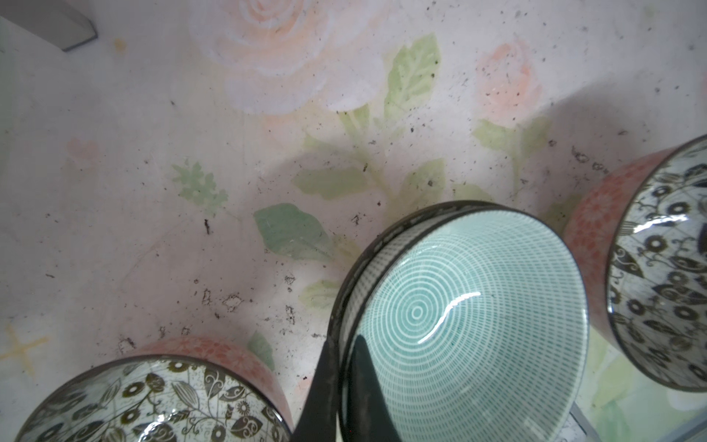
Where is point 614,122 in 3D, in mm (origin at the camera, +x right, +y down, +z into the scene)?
(181, -57, 166)

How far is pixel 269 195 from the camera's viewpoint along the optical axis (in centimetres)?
15.2

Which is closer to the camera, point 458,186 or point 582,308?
point 582,308

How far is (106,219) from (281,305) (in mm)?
113

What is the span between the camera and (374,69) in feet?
0.494

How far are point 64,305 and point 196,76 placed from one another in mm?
150

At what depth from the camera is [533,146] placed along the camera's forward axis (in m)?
0.163

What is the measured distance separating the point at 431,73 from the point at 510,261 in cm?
11.2

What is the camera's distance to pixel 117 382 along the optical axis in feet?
0.415

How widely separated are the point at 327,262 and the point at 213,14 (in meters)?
0.150

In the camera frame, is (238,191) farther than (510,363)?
Yes

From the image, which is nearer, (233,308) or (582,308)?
(582,308)

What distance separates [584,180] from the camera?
0.551 feet

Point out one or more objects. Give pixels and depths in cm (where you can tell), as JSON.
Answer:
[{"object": "black-white leaf bowl", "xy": [665, 298]}, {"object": "pale teal bowl", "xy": [470, 318], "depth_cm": 13.4}]

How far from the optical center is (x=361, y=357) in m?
0.080

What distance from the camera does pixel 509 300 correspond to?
0.404ft

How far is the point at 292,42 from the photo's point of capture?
146 mm

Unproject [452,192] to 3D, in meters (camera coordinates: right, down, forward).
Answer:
(0.070, -0.012, 0.161)
